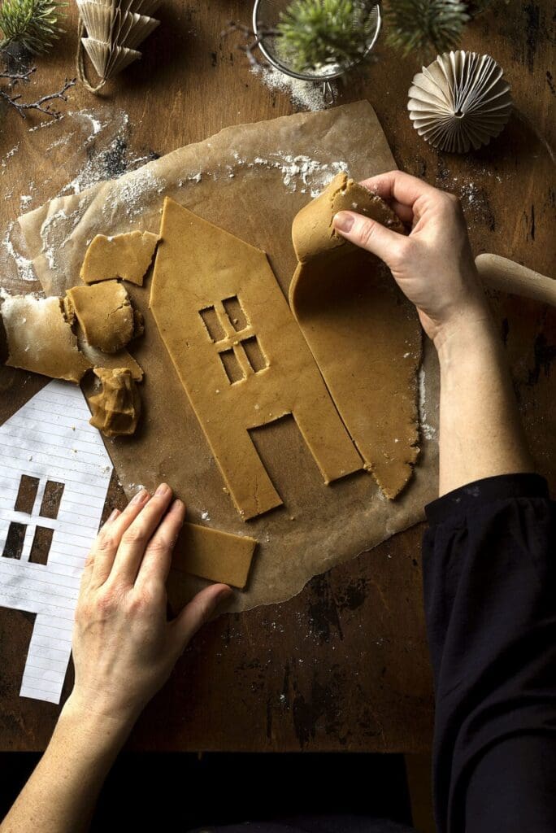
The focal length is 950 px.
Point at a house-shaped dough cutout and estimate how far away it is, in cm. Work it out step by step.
Pixel: (241, 355)
Endpoints: (168, 200), (325, 482)
Size in the image = sqrt((325 - 168)**2 + (482 - 200)**2) = 323 px
True size ~ 28.5 cm
Depth = focal length * true size / size in the image = 950 * 28.5 / 323 = 83.8 cm
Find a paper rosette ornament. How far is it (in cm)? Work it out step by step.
Pixel: (459, 101)
Endpoints: (417, 131), (501, 71)
Size in the image = sqrt((501 - 417)**2 + (131 - 71)**2) = 103 px
True size ~ 8.9 cm
Depth = focal length * true size / size in the image = 950 * 8.9 / 103 = 82.1 cm
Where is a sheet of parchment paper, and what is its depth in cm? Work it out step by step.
Pixel: (169, 430)
Endpoints: (198, 143), (298, 589)
Size in the image = sqrt((298 - 198)**2 + (589 - 143)**2) = 457 px
True size ~ 40.3 cm
Depth = focal length * true size / size in the image = 950 * 40.3 / 457 = 83.8 cm
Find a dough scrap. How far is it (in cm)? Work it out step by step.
Pixel: (359, 331)
Endpoints: (324, 191), (400, 490)
Size in the image = sqrt((400 - 324)**2 + (490 - 191)**2) = 309 px
True size ~ 27.1 cm
Depth = focal length * true size / size in the image = 950 * 27.1 / 309 = 83.3 cm
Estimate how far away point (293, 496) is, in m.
0.834
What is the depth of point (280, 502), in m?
0.828
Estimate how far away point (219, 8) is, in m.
0.855
